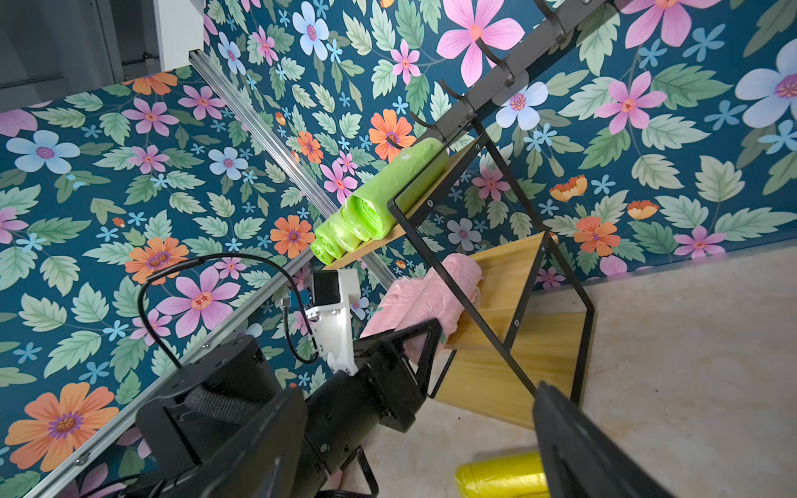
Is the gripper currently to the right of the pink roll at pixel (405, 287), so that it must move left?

Yes.

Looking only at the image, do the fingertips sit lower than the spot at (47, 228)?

Yes.

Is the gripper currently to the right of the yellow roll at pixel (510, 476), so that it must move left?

No.

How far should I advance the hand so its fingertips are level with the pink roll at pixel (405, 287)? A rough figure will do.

14 in.

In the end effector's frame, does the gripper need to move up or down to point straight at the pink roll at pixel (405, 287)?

Down.

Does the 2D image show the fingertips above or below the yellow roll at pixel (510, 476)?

Above.

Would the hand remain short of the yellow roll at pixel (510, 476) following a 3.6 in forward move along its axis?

Yes.

